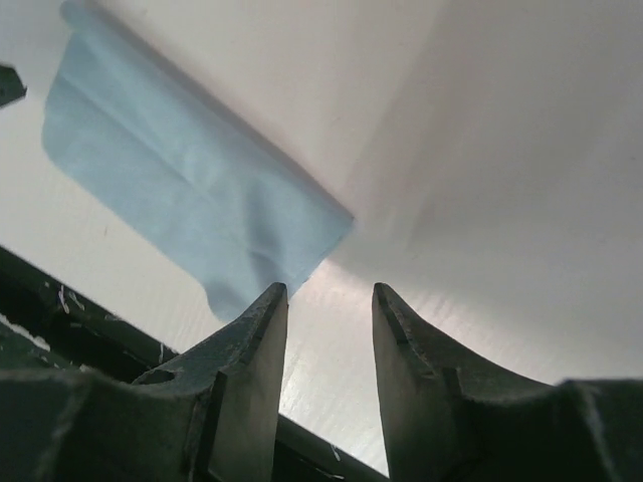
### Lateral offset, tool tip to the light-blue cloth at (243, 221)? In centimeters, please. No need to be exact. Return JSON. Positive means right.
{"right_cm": -4}

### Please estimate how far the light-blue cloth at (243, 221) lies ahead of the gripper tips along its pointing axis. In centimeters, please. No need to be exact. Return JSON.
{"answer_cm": 4}

